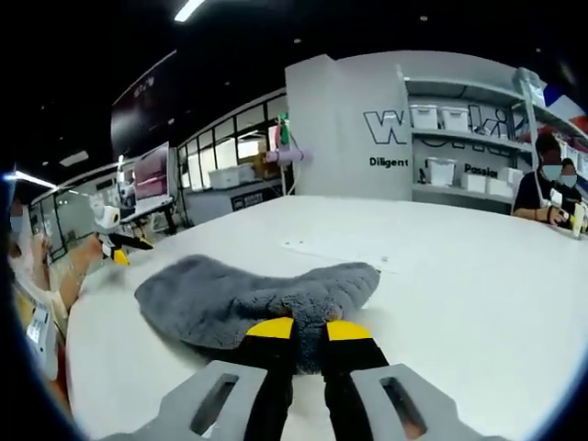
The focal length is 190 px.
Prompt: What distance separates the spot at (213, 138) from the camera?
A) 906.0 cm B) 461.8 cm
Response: B) 461.8 cm

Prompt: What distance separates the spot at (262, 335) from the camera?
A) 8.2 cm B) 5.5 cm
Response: A) 8.2 cm

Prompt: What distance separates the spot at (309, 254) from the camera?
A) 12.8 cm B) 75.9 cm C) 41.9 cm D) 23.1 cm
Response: C) 41.9 cm

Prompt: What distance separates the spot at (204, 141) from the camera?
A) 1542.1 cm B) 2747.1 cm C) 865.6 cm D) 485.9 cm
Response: D) 485.9 cm

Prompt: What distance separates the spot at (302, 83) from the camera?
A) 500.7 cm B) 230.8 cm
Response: B) 230.8 cm

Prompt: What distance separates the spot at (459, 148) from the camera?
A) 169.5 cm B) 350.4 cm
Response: A) 169.5 cm

